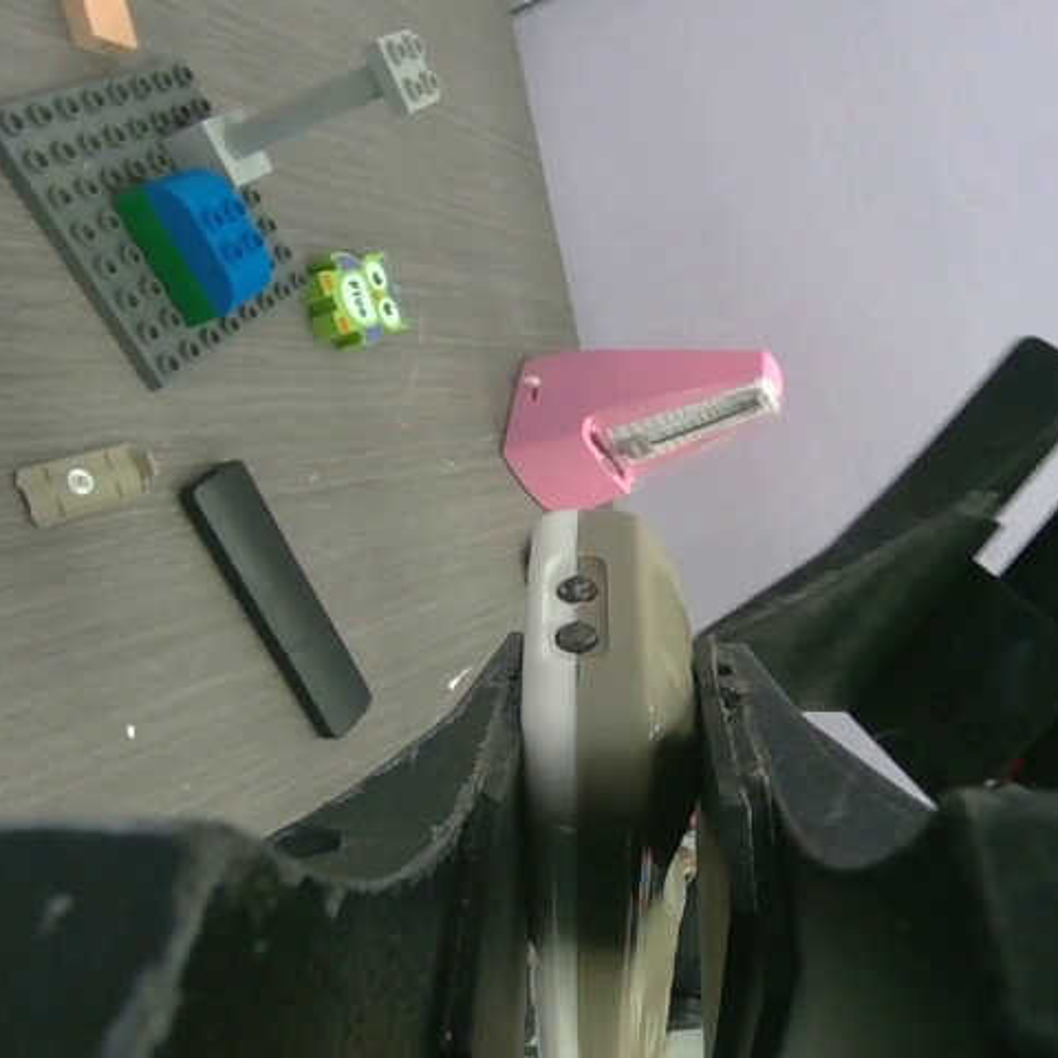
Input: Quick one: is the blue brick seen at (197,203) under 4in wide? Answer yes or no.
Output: yes
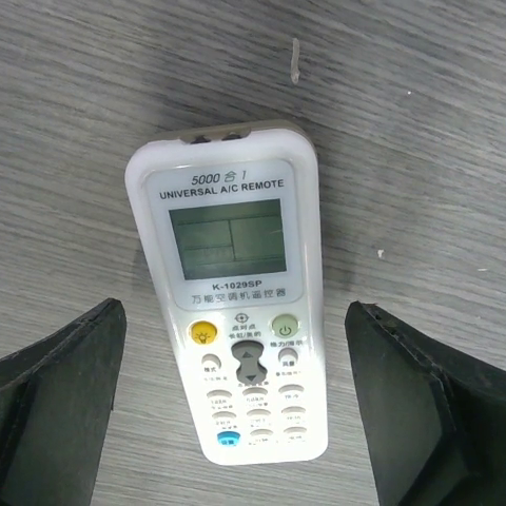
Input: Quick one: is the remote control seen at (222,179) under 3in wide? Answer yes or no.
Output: yes
